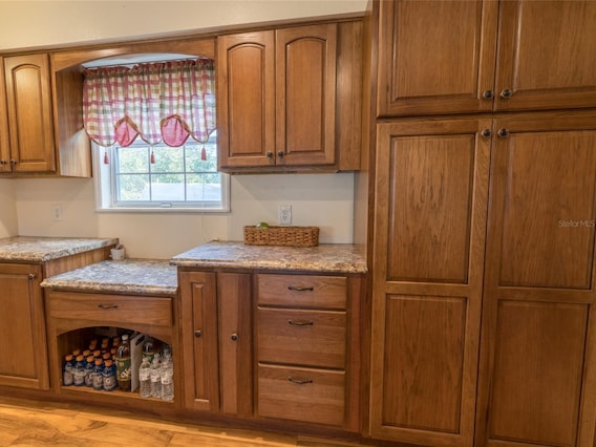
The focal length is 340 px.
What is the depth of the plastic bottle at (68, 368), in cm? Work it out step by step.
Edge pixels: (68, 354), (67, 386)
Physical size ≈ 18.8 cm
Apparent size = √((68 - 67)² + (386 - 354)²) = 32 px
Depth = focal length × physical size / apparent size = 340 × 18.8 / 32 = 199.8 cm
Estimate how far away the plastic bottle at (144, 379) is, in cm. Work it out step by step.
Edge pixels: (144, 356), (145, 397)
Physical size ≈ 22.6 cm
Apparent size = √((145 - 144)² + (397 - 356)²) = 41 px
Depth = focal length × physical size / apparent size = 340 × 22.6 / 41 = 187.4 cm
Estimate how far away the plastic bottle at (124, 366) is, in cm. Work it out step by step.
Edge pixels: (122, 334), (123, 391)
Physical size ≈ 32.7 cm
Apparent size = √((123 - 122)² + (391 - 334)²) = 57 px
Depth = focal length × physical size / apparent size = 340 × 32.7 / 57 = 195.1 cm
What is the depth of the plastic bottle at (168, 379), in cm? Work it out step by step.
Edge pixels: (167, 352), (167, 401)
Physical size ≈ 26.9 cm
Apparent size = 401 - 352 = 49 px
Depth = focal length × physical size / apparent size = 340 × 26.9 / 49 = 186.7 cm
